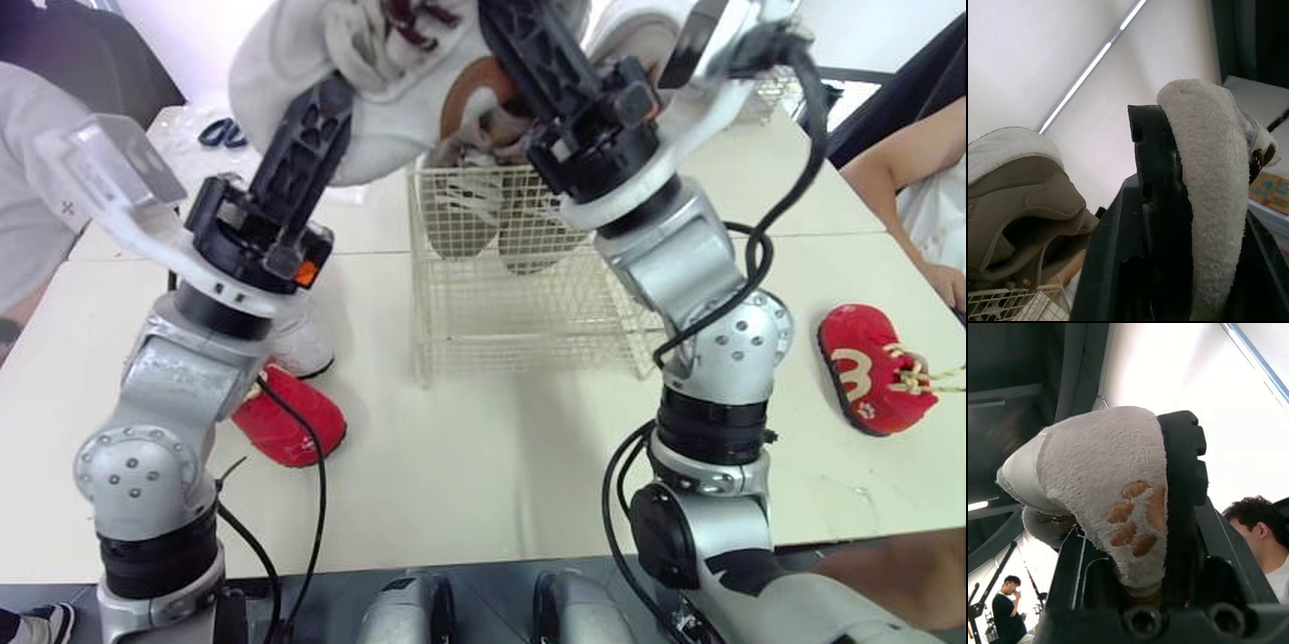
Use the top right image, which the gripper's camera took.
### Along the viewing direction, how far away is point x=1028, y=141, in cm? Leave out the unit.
26.3

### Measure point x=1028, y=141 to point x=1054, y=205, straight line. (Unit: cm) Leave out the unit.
7.4

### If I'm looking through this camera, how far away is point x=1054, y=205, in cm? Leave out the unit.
22.9

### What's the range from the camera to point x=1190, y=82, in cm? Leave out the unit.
7.8

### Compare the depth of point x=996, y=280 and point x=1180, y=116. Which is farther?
point x=996, y=280

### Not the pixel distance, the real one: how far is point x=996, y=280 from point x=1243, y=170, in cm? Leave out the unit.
24.1

